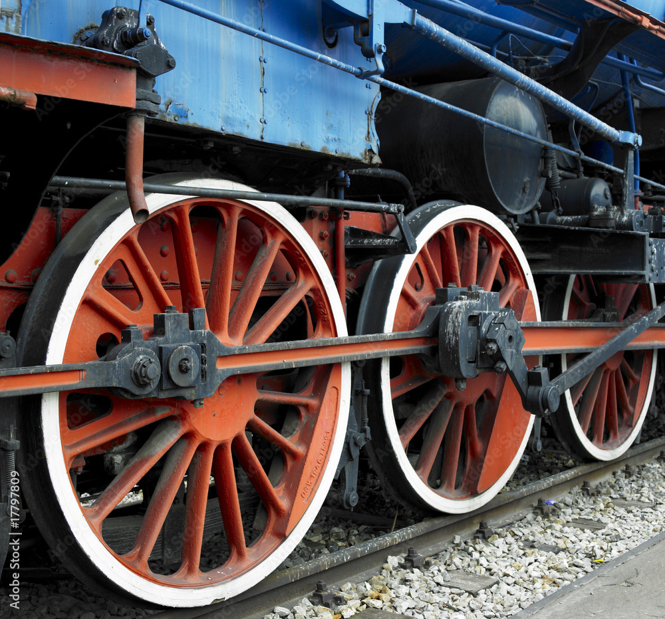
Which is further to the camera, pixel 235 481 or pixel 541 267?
pixel 541 267

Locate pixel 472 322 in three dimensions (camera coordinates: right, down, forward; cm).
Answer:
(66, 6, 372)

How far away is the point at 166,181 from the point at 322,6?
107 cm

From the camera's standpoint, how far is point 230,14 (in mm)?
2750

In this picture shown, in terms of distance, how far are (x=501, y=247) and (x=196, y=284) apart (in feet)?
6.82

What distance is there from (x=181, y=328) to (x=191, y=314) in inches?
3.7

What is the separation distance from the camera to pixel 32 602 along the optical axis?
294 centimetres

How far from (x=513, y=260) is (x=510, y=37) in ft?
4.57

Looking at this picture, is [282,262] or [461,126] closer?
[282,262]

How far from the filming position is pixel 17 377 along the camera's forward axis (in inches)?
84.8

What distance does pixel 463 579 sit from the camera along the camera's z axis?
3.42m

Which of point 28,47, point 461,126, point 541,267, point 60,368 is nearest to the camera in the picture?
point 28,47

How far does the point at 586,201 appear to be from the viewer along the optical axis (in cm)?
522

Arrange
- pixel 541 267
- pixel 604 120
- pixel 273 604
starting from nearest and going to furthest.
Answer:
pixel 273 604 → pixel 541 267 → pixel 604 120

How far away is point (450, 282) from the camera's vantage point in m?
4.00

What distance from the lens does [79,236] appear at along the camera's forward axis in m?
2.49

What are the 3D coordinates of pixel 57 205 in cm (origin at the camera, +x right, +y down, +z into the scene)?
(-88, -33, 251)

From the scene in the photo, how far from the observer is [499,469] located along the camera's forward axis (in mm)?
4184

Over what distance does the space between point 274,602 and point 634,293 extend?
3948 mm

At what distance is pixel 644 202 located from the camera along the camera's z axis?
676 centimetres

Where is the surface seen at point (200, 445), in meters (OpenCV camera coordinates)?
(-0.48, 0.49, 2.84)

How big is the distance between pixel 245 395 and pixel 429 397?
129 centimetres

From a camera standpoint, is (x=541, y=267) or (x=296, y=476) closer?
(x=296, y=476)
